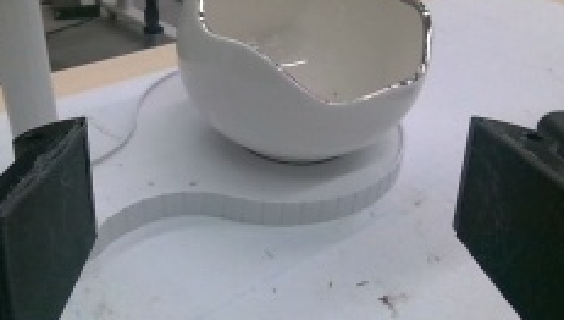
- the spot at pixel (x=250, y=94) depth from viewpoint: 24.9 cm.
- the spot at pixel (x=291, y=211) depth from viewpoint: 27.5 cm.
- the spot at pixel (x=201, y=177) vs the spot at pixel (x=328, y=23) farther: The spot at pixel (x=328, y=23).
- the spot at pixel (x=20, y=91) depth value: 19.8 cm.
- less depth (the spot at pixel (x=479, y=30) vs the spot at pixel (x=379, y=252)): The spot at pixel (x=379, y=252).
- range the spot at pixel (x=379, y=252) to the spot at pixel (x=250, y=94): 10.1 cm.
